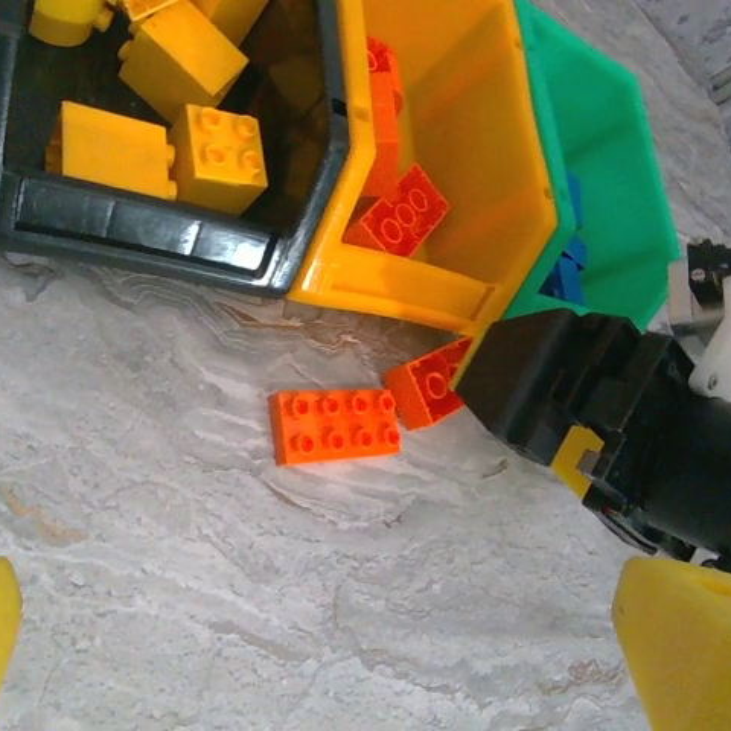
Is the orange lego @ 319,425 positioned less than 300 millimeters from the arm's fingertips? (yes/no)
Yes

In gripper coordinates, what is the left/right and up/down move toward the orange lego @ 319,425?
Right 2 millimeters / down 65 millimeters

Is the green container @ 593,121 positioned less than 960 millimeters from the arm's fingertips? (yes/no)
Yes

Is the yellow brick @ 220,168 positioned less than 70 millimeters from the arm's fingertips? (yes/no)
No

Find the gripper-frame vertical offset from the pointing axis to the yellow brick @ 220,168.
Up 41 millimeters

